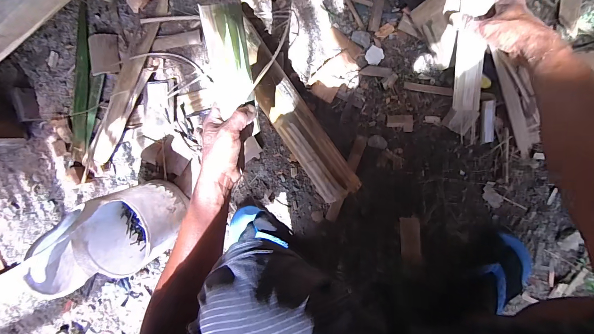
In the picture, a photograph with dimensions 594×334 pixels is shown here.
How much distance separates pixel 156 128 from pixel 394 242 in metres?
0.571

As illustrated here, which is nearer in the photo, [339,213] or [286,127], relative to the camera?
[286,127]

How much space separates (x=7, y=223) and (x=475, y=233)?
1149mm

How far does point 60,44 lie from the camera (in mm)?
686

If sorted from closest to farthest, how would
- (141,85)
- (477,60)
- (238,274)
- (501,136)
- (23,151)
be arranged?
(238,274) → (477,60) → (501,136) → (141,85) → (23,151)

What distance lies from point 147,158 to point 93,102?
189mm

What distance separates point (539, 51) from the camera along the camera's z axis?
1.150 ft

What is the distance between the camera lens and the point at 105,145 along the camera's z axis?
645 millimetres

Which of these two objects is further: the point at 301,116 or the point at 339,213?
the point at 339,213

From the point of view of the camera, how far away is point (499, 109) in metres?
0.502

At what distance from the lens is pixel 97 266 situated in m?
0.538

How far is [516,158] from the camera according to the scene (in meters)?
0.521

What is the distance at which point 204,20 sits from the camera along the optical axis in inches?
12.77

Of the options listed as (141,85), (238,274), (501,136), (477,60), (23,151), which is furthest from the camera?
(23,151)

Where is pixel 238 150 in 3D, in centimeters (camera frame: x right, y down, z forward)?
(-7.8, -2.2, 37.7)

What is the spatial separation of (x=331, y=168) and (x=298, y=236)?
7.64 inches

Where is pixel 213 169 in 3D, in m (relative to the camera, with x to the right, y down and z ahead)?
(-0.109, 0.003, 0.370)

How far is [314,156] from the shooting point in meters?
0.503

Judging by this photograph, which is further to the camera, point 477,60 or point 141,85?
point 141,85

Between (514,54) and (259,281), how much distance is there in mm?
447

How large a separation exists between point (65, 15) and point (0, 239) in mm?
619

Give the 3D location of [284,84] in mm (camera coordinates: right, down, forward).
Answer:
(-23, -149, 513)

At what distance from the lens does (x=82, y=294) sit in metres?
0.726
